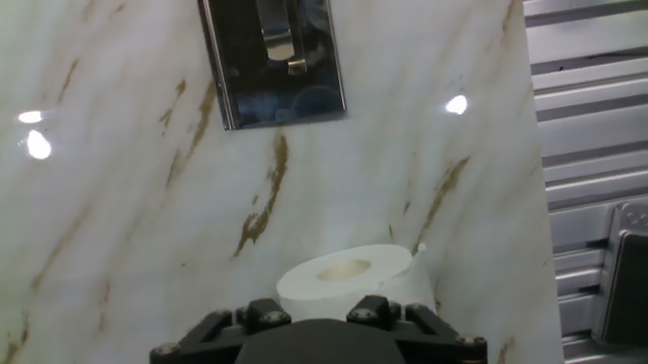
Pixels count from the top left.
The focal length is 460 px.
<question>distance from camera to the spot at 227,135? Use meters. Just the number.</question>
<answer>0.376</answer>
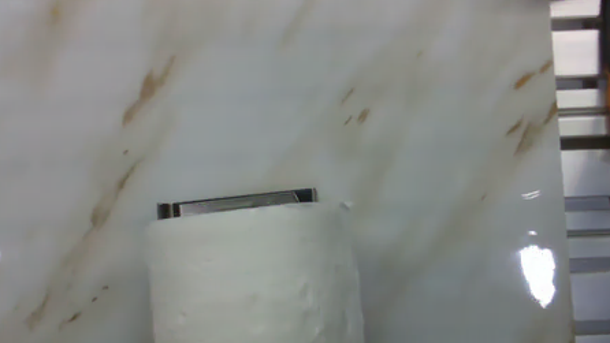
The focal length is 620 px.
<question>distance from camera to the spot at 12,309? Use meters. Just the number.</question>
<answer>0.404</answer>
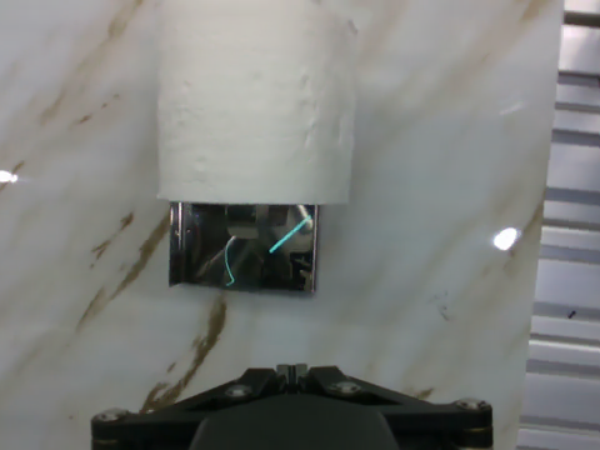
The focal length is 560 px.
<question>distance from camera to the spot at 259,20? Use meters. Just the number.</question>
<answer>0.277</answer>
